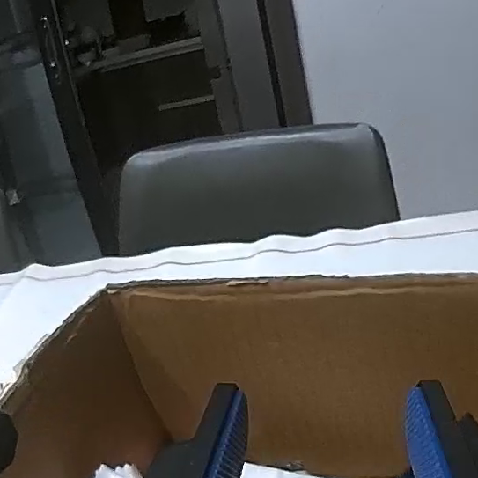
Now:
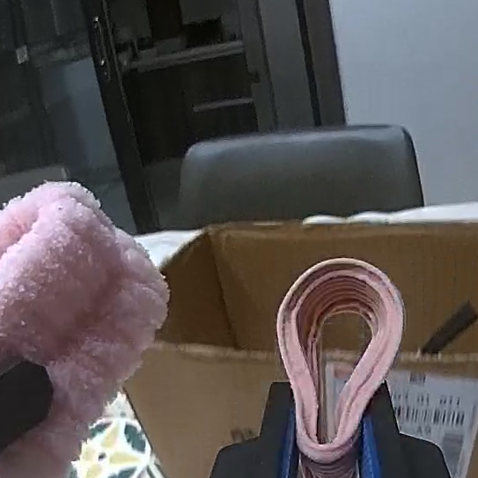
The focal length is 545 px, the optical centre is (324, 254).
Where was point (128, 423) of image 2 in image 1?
out of view
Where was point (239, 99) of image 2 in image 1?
[201, 97]
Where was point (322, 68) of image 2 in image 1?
[285, 61]
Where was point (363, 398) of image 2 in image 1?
moved
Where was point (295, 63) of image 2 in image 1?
[257, 58]
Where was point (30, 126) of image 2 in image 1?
out of view
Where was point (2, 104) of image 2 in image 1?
out of view
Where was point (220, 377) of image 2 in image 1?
out of view
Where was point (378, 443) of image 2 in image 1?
on the gripper
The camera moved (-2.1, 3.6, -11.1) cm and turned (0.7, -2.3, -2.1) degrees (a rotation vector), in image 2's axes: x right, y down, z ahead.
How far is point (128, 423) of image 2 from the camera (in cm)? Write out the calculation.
In image 1: out of view, so can't triangulate
Estimated depth: about 43.3 cm
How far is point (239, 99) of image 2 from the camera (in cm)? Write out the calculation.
In image 1: (201, 97)
Lens distortion: too large to triangulate
Estimated depth: about 341.3 cm
